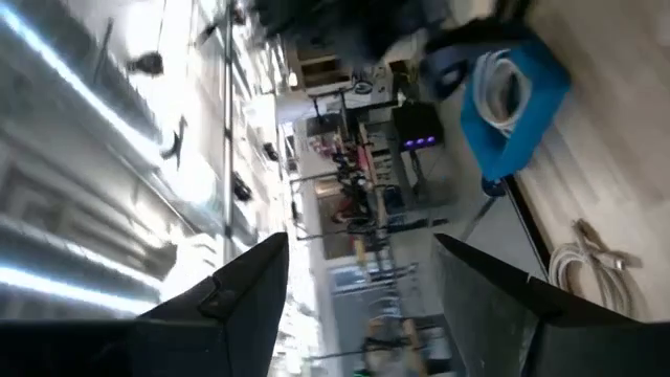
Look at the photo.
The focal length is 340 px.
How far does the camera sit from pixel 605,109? About 443 millimeters
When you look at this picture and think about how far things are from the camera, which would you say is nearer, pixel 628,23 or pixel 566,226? Pixel 628,23
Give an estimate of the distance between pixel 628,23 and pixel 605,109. About 103 millimeters
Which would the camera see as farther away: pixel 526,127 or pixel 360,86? Pixel 360,86
